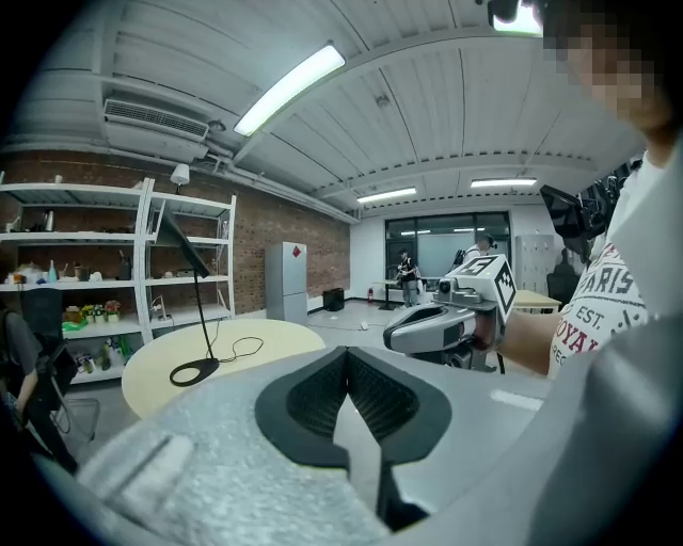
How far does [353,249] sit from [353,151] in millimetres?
3065

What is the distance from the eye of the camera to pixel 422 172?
210.0 centimetres

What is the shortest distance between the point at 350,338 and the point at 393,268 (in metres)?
2.776

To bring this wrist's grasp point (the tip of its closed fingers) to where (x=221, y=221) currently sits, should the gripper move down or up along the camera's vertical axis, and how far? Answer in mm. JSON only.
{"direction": "up", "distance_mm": 733}

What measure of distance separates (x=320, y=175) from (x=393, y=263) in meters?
3.005

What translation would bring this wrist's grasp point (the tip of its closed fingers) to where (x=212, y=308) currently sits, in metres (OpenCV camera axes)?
(-1.570, 0.410, 1.510)

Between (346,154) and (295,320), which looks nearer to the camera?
(346,154)

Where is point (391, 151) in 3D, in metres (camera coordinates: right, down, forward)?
(0.709, -1.702, 1.930)

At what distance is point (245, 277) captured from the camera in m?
2.327

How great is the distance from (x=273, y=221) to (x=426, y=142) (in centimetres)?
270.0

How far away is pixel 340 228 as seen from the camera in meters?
4.490

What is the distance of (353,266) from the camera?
16.039 ft

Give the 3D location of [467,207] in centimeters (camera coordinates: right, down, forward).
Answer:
(311.7, -156.7, 320.1)

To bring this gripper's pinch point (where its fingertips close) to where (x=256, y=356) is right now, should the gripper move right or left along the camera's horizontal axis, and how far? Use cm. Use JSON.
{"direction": "left", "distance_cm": 38.7}

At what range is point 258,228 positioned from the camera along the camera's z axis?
8.147 ft

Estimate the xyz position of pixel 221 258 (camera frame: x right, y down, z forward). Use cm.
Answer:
(-169.3, -17.2, 195.6)

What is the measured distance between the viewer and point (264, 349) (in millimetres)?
692

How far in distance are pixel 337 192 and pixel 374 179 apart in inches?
30.72

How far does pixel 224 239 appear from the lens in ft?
5.146

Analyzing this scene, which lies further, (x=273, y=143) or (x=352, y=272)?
(x=352, y=272)

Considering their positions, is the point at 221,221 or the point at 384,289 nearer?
the point at 221,221

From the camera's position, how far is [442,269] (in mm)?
3768

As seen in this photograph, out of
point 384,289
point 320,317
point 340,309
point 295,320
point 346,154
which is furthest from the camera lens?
point 384,289

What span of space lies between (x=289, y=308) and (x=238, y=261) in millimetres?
1078

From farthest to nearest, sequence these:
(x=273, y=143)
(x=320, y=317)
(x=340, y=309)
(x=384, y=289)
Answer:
(x=384, y=289) > (x=340, y=309) > (x=320, y=317) > (x=273, y=143)

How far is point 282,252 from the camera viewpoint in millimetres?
2265

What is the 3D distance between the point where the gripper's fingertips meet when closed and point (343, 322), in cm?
299.7
